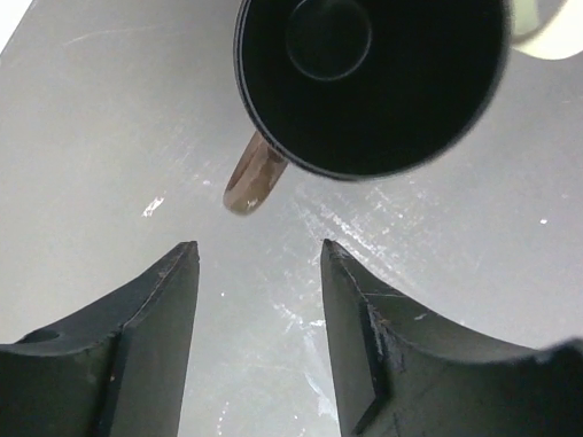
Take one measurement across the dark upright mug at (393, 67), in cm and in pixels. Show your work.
Real span ≈ 6.4 cm
Opposite edges: (235, 67), (502, 67)
Span in the image = 502 - 235 = 267 px
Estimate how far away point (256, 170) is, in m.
0.131
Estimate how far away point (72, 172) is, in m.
0.213
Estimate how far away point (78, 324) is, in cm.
8.2
